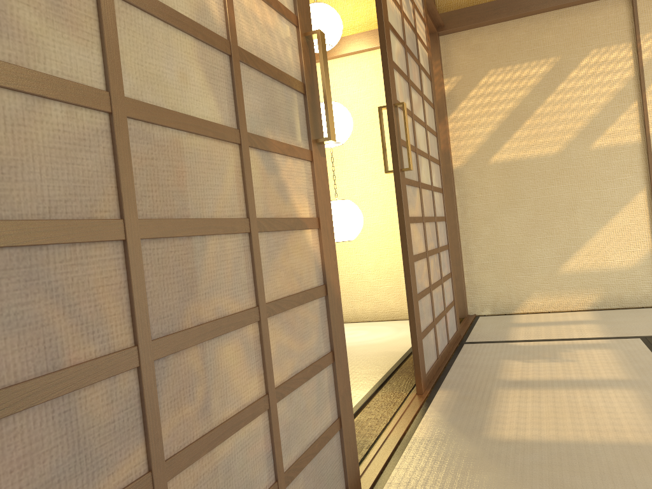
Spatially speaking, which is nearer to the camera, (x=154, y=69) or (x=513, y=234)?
(x=154, y=69)

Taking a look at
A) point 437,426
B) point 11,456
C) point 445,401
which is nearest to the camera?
point 11,456

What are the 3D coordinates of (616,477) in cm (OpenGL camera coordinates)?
(78, -63, -152)

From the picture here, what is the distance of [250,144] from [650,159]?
3.74 metres

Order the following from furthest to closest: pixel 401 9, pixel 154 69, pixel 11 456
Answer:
pixel 401 9, pixel 154 69, pixel 11 456

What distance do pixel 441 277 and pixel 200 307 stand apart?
2.46m

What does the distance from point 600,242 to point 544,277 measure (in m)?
0.47

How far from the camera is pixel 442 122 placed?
440 centimetres

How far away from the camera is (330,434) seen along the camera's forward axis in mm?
1445

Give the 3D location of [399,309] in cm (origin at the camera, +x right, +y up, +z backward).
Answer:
(61, -54, -466)

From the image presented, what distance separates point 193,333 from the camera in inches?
36.6

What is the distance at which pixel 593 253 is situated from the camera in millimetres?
4164

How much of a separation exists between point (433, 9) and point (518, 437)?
3.13 metres

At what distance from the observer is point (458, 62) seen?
4.43 metres

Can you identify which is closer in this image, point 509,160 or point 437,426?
point 437,426

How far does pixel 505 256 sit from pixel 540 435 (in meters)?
2.66

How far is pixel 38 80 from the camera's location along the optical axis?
2.24ft

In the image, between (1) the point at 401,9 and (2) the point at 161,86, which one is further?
(1) the point at 401,9

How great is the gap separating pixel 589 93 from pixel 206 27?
3794mm

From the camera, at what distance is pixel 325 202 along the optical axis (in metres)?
1.56

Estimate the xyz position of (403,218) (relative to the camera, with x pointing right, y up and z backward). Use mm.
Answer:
(340, 116, -2482)

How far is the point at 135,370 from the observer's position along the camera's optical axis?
0.80 meters

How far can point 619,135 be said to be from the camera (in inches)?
160
